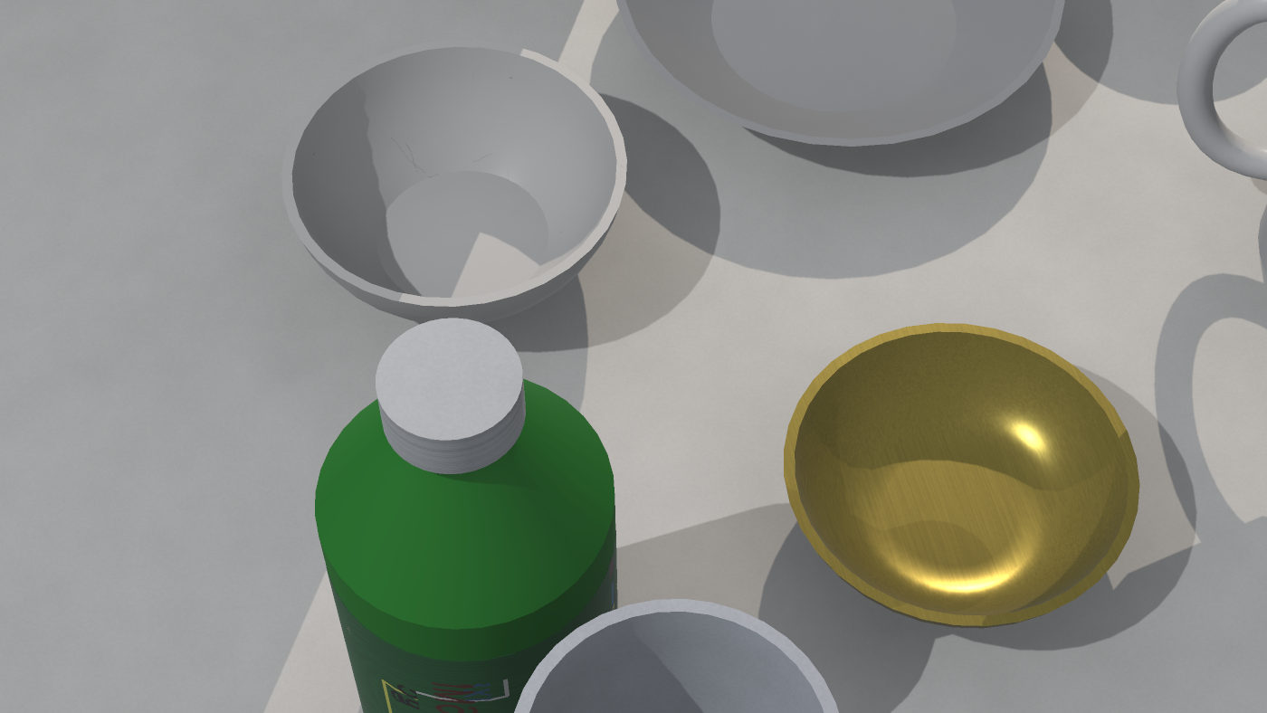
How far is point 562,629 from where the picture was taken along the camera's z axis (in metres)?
0.466

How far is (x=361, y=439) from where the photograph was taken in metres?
0.455

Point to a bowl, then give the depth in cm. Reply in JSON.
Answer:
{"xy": [961, 475], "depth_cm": 58.8}

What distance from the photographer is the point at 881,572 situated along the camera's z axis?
22.39 inches

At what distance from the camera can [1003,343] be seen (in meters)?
0.589

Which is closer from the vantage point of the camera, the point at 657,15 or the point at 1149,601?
the point at 1149,601

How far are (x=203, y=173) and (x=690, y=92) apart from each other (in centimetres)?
15.4

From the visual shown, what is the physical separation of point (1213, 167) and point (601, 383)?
20.6 cm

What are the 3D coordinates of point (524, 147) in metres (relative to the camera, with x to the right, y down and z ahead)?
(-0.033, -0.064, 0.647)

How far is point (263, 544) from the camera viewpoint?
1.908 feet

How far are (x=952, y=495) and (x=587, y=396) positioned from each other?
108 mm

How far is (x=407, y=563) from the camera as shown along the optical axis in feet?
1.459

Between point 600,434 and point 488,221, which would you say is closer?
point 600,434

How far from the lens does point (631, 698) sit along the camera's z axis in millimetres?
466

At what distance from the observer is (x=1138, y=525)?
584mm

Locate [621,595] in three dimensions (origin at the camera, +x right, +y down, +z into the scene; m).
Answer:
(-0.003, 0.065, 0.572)

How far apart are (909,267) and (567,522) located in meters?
0.216

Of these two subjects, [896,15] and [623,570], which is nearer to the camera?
[623,570]
